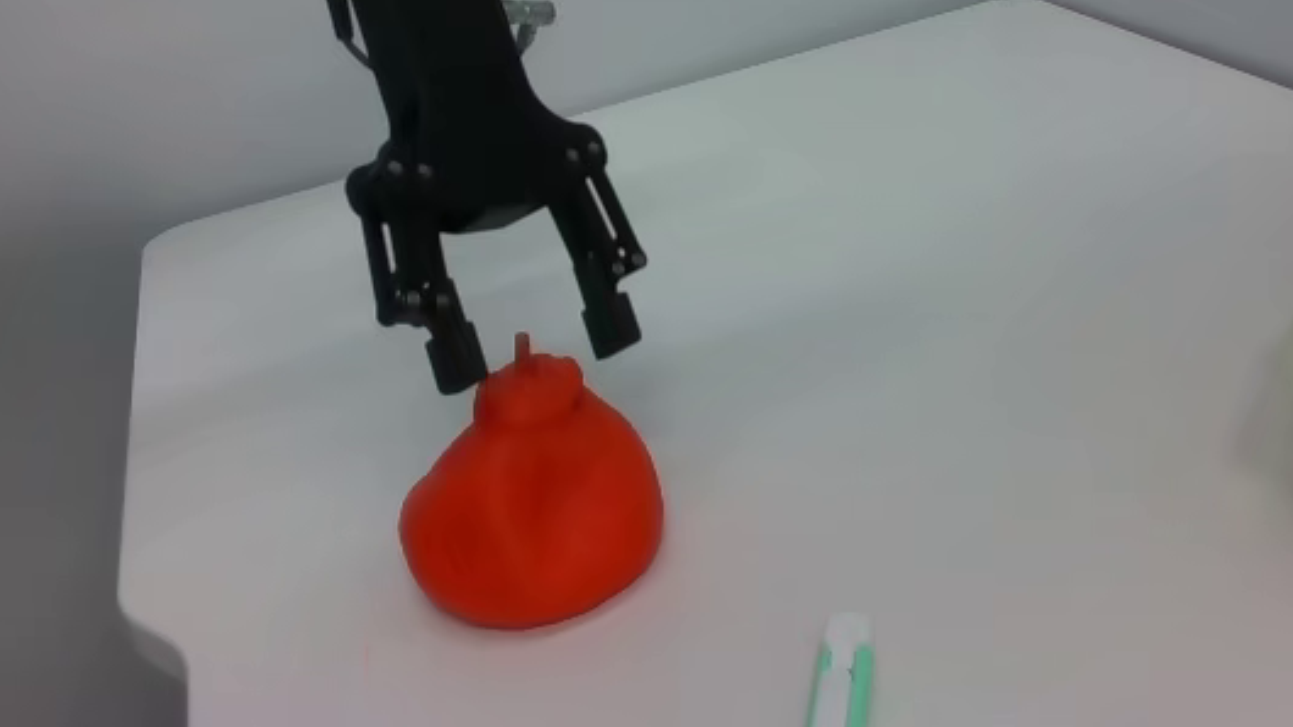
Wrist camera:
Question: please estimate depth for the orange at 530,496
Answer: The orange at 530,496 sits about 45.8cm away.

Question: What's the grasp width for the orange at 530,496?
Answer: I'd put it at 7.4cm.

